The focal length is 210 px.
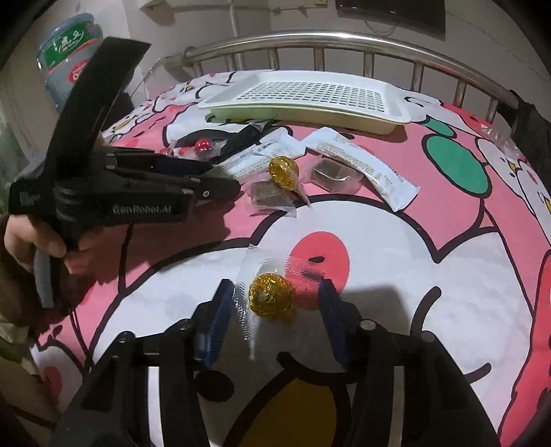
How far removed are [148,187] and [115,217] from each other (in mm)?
25

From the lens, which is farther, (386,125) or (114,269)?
(386,125)

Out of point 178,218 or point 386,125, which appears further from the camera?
point 386,125

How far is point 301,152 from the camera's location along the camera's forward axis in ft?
0.683

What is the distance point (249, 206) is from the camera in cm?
17.7

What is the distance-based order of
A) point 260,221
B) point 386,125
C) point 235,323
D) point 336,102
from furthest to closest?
point 336,102
point 386,125
point 260,221
point 235,323

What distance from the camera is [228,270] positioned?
0.142m

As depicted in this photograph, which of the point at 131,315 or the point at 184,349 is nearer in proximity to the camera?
the point at 184,349

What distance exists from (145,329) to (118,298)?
42 millimetres

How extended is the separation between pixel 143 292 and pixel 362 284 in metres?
0.157

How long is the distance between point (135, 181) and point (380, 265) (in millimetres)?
164

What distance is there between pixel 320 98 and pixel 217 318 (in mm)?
359

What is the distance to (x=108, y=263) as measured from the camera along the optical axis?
0.505 feet

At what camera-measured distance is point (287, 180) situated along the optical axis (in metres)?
0.154

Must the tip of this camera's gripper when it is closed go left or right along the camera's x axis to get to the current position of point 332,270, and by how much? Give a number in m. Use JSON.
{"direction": "right", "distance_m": 0.037}

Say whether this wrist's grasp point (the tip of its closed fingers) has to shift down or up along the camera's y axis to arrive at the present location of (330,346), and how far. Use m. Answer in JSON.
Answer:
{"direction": "down", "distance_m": 0.030}

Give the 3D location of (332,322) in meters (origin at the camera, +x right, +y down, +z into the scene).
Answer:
(0.026, 0.040, 0.083)

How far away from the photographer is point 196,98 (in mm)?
424

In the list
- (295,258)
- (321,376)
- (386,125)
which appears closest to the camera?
(321,376)

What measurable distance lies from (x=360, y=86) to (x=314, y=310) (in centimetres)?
45.0

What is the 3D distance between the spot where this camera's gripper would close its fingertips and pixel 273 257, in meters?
0.024

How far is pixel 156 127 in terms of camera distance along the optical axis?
320mm

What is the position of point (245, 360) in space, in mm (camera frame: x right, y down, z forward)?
(-16, 75, 104)

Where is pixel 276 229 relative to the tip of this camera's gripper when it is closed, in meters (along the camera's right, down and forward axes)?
(0.001, -0.037, 0.030)

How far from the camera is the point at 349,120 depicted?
22.8 cm

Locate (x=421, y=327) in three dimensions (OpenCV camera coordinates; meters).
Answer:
(0.094, 0.062, 0.100)

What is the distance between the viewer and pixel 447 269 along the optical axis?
0.390ft
